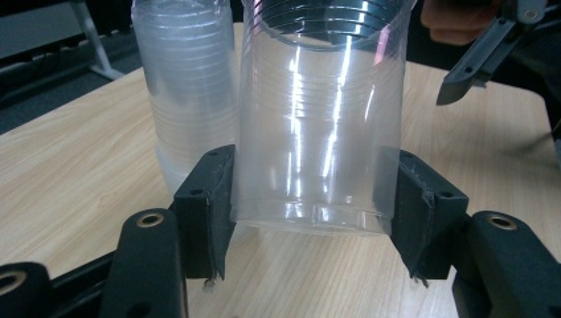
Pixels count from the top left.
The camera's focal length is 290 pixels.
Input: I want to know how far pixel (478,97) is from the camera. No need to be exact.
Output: That's 0.44 m.
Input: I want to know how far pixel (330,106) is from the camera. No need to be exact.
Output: That's 0.08 m.
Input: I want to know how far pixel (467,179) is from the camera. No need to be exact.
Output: That's 0.31 m.
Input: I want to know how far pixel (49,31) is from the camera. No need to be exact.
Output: That's 1.32 m.
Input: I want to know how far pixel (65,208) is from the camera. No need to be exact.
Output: That's 0.27 m.
